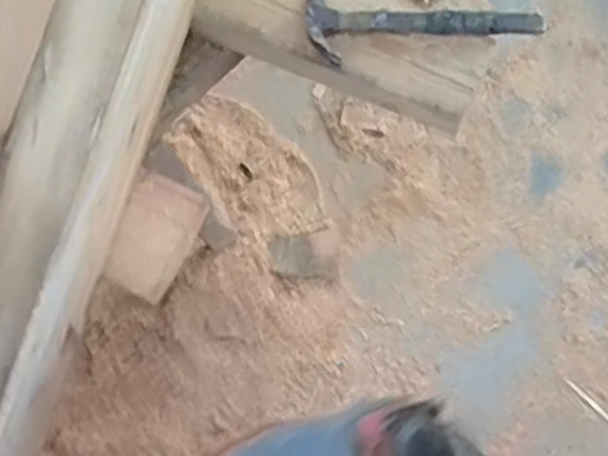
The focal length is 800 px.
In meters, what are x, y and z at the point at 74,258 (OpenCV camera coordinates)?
(-0.259, 0.034, 0.926)

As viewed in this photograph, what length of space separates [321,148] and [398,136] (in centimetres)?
15.9

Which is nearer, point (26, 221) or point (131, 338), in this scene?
point (26, 221)

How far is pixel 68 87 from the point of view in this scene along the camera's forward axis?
862mm

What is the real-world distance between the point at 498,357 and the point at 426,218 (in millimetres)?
299

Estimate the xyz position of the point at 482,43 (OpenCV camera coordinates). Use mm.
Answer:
(242, -250, 1056)

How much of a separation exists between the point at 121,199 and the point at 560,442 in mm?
896

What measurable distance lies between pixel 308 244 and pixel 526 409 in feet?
1.65

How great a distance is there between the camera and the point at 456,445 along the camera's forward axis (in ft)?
4.48

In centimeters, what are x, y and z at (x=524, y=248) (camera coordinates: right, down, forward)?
(43.0, 4.1, 152.9)

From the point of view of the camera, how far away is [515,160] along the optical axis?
1.59 metres

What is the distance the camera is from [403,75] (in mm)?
1041

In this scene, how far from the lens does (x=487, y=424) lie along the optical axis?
55.96 inches

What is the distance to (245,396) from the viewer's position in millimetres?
1454

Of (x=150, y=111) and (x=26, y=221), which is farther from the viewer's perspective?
(x=150, y=111)

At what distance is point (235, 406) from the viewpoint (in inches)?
57.18

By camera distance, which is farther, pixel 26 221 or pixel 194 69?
pixel 194 69

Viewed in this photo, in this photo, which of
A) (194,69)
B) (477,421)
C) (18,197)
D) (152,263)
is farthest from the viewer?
(477,421)

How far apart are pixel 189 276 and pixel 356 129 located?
1.471 ft

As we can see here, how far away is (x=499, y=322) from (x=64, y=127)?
912 mm

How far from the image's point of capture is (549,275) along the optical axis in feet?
4.93

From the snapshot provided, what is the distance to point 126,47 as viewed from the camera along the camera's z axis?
93.1 cm

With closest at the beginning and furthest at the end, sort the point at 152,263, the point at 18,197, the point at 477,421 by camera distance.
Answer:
the point at 18,197 < the point at 152,263 < the point at 477,421
